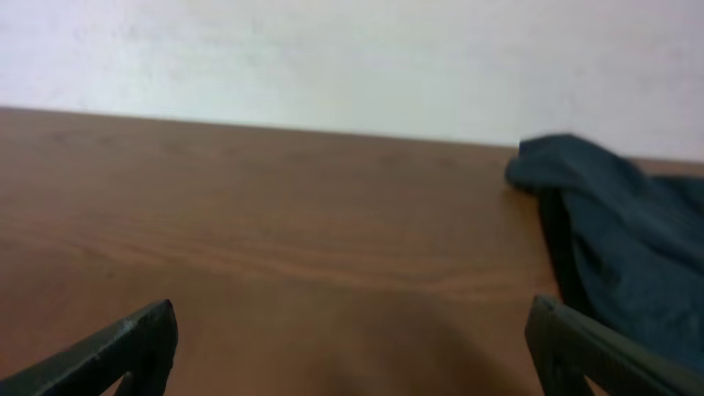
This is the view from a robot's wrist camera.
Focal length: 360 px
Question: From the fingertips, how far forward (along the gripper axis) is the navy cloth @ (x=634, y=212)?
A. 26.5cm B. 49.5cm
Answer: A. 26.5cm

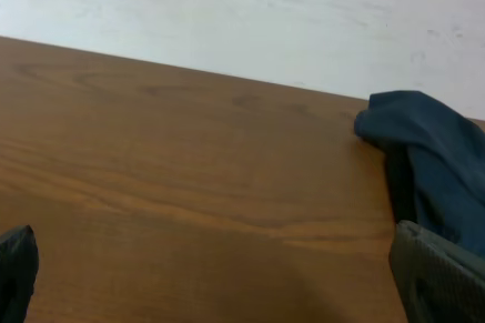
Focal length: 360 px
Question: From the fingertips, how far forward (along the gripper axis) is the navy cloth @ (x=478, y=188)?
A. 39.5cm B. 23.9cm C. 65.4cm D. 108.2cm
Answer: B. 23.9cm

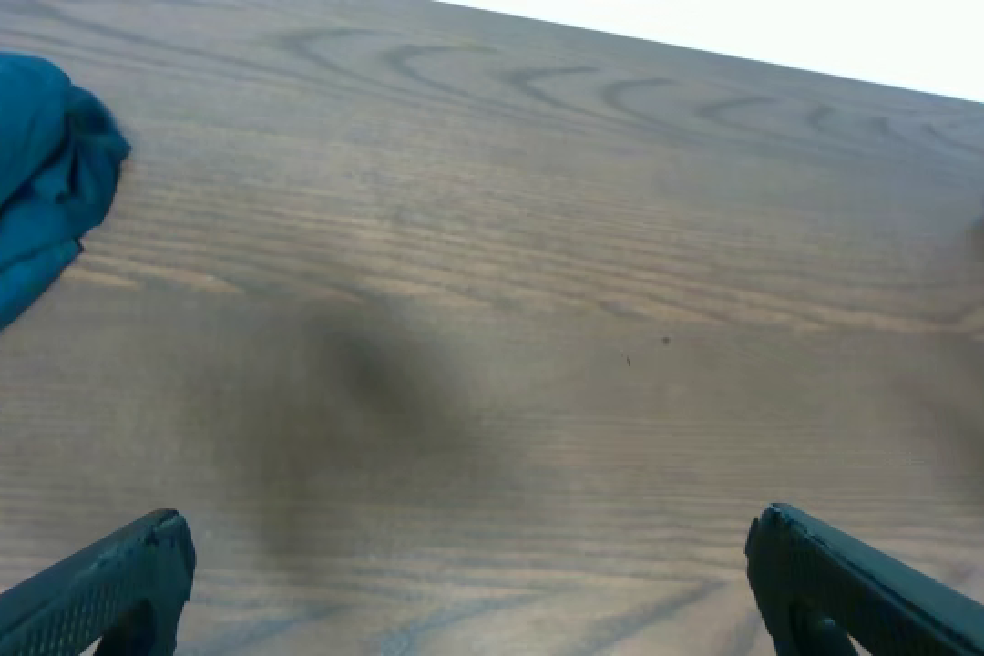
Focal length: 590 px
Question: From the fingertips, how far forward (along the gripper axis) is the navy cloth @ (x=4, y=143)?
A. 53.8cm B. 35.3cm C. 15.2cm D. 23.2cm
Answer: D. 23.2cm

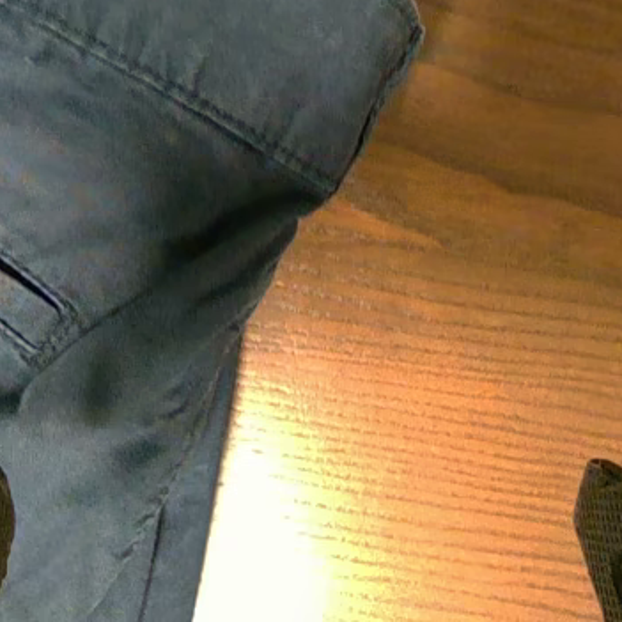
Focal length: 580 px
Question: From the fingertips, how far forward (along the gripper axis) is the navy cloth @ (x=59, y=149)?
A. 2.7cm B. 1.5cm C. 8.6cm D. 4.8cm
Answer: C. 8.6cm

